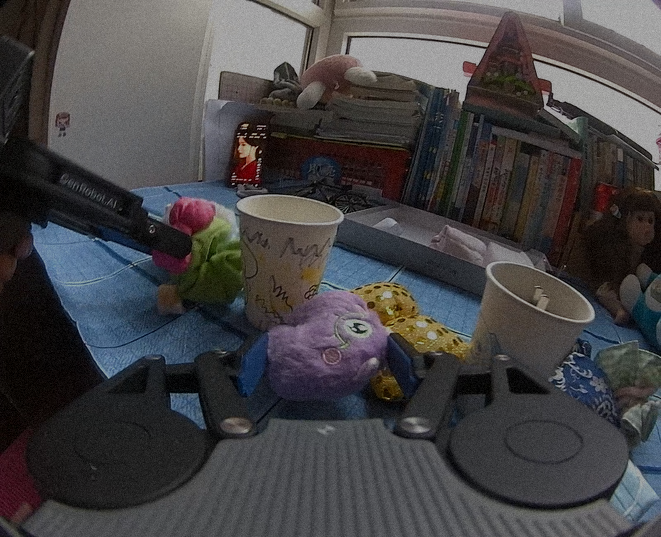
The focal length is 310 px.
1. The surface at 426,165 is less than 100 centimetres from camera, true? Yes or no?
yes
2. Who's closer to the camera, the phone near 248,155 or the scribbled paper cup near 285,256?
scribbled paper cup
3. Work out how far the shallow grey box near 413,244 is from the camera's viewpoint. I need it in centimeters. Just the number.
36.1
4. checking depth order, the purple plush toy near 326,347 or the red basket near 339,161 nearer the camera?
purple plush toy
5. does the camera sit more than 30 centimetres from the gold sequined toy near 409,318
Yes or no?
no
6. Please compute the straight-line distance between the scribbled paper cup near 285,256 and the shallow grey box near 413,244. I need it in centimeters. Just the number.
21.1
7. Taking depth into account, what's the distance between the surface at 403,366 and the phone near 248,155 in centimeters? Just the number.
67.6
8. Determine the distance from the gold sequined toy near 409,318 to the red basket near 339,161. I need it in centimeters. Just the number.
52.1
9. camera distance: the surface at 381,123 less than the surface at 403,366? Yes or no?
no
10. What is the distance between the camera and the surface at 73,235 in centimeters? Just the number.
31.1
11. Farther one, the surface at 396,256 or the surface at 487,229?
surface at 487,229
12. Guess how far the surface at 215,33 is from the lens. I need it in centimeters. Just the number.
49.8
